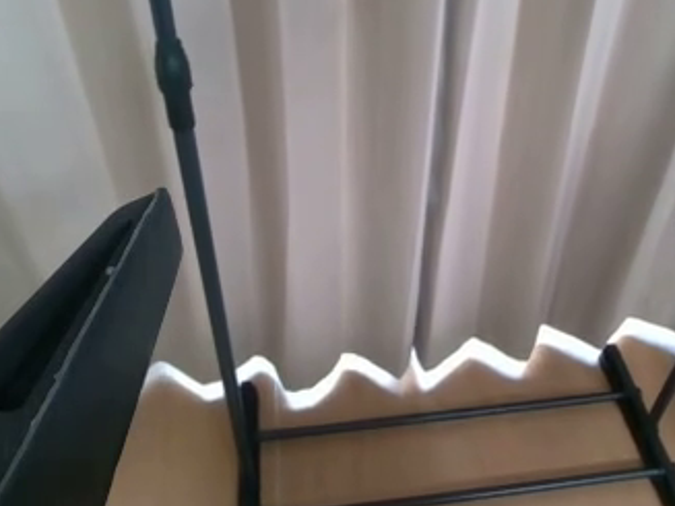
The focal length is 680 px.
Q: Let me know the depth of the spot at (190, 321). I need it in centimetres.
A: 125.9 centimetres.
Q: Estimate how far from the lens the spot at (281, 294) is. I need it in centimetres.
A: 115.8 centimetres.
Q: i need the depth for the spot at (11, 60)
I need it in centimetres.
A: 86.6 centimetres.
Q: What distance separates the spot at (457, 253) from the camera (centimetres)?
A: 116.0 centimetres.
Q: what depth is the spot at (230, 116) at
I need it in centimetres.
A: 95.4 centimetres.
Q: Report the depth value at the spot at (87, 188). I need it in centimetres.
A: 102.5 centimetres.
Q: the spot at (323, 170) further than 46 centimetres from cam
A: Yes.
